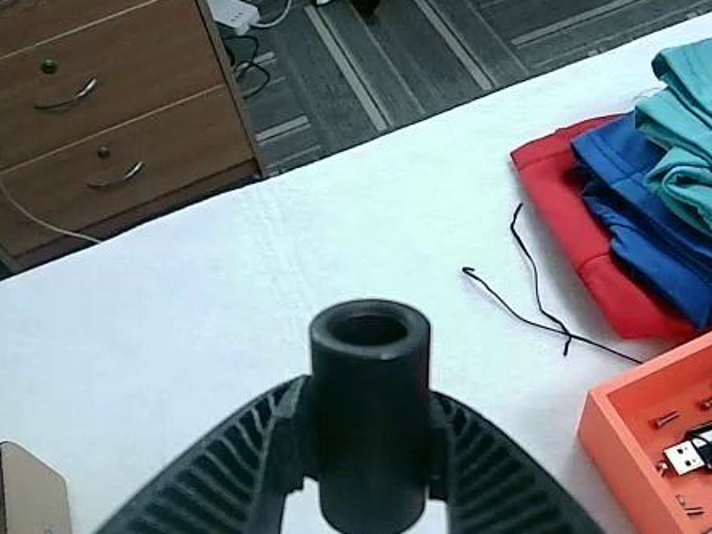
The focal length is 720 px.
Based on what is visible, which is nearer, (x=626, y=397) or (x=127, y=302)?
(x=626, y=397)

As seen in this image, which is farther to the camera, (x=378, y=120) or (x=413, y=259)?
(x=378, y=120)

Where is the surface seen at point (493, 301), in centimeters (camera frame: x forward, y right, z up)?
(37.4, 7.2, -1.8)

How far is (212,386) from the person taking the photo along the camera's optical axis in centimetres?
37.6

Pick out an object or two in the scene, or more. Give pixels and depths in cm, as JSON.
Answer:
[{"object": "sleeve", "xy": [370, 398], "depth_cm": 11.9}]

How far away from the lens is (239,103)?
1.247 meters

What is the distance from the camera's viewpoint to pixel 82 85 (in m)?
1.135

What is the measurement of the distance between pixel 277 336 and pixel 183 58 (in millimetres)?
883

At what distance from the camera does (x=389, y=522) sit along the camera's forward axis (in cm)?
13.2

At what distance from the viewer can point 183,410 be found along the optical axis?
14.63 inches

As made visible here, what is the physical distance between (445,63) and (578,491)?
1.206 m

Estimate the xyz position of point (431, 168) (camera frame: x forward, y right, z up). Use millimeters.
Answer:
(432, 45, 59)

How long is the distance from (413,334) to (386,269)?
0.274 m

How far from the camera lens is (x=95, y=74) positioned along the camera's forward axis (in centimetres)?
113.0

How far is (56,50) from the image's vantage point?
1.082 meters

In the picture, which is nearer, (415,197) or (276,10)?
(415,197)

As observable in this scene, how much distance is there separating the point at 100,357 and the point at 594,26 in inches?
49.55

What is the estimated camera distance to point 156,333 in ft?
1.313
